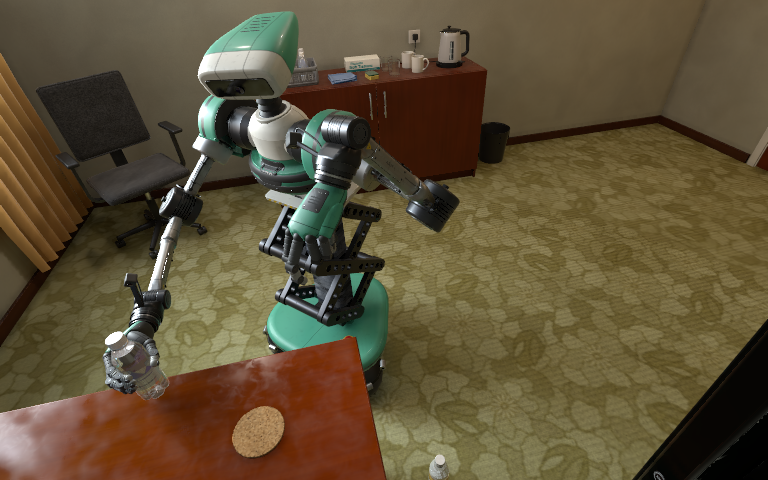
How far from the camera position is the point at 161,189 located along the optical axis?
2.982 m

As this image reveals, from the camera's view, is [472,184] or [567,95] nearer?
[472,184]

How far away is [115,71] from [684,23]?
13.773 feet

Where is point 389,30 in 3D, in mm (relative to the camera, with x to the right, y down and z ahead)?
(38, -1458, 2694)

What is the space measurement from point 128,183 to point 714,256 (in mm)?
3384

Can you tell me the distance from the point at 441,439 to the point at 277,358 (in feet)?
2.907

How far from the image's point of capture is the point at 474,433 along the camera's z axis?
148.3cm

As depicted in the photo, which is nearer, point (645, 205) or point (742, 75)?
point (645, 205)

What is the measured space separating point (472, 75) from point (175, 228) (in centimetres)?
212.4

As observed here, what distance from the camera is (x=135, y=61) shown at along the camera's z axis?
247.0cm

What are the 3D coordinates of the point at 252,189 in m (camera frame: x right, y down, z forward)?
(-1.039, -0.399, 3.057)

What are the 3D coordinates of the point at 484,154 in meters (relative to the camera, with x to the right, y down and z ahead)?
(0.823, -0.700, 3.171)

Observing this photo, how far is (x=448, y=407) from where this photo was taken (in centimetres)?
157.0

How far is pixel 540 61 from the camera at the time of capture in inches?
120.93

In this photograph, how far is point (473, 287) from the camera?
6.867ft

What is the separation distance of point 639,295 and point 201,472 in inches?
82.36

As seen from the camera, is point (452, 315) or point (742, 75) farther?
point (742, 75)

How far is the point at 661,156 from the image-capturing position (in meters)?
3.150

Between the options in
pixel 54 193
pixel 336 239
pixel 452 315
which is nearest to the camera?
pixel 336 239

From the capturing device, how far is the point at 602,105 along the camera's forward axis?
11.290 ft

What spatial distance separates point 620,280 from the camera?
6.824 feet

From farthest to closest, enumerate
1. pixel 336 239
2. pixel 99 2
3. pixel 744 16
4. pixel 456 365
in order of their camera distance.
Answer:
pixel 744 16
pixel 99 2
pixel 456 365
pixel 336 239

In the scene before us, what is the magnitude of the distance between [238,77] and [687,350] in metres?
2.068
